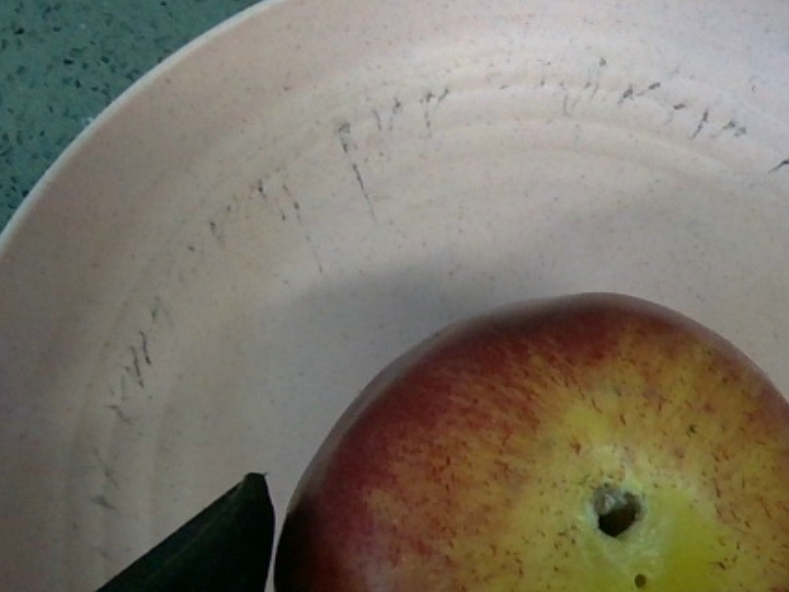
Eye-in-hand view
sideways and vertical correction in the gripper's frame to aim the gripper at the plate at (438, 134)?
Go 2.3 centimetres to the left and 2.6 centimetres up.

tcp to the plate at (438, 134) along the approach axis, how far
It's 10.0 centimetres.

